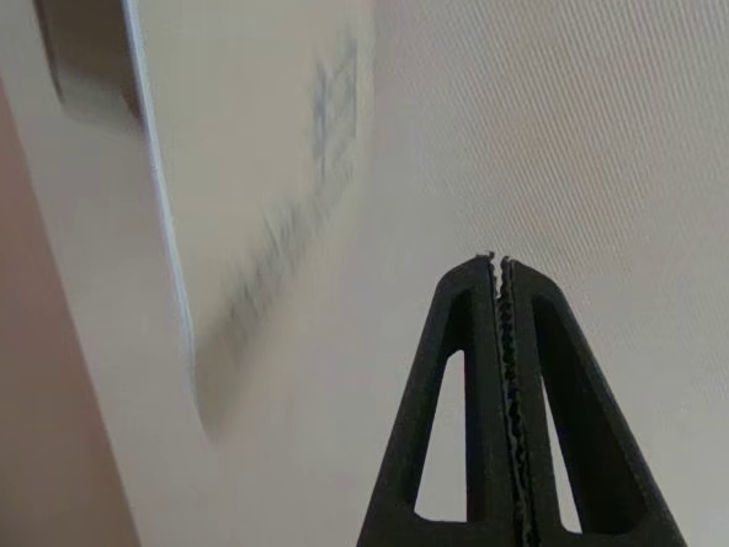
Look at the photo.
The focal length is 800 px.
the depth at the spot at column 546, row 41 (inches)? Approximately 8.8 inches.
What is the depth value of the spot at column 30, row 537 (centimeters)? Approximately 84.6 centimeters.
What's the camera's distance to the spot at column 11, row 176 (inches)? Approximately 17.0 inches.
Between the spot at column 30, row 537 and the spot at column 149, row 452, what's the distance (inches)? Approximately 16.7 inches.
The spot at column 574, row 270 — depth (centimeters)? Approximately 27.1 centimeters.
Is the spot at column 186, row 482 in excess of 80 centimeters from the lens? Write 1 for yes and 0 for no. 0
